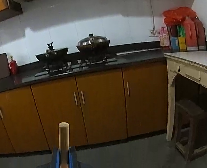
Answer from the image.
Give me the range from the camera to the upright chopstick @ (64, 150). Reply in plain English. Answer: 0.11 m from the camera.
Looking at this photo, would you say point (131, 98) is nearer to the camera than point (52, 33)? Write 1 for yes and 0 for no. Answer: 1
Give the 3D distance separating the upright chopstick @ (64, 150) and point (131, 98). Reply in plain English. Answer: Around 1.31 m.
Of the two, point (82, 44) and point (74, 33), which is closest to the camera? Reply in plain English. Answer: Point (82, 44) sits closer.
